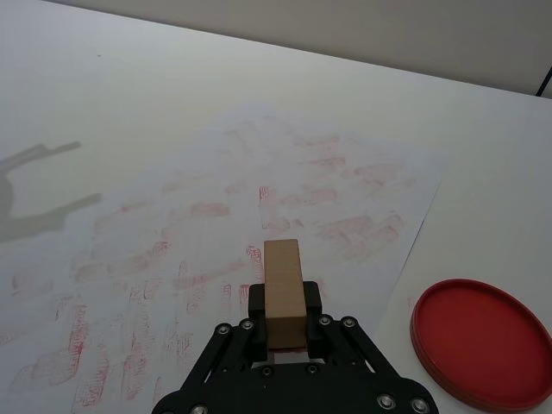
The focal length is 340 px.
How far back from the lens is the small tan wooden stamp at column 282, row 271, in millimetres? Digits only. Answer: 169
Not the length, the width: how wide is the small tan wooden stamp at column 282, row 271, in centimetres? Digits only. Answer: 2
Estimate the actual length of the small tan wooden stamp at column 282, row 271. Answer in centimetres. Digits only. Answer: 5
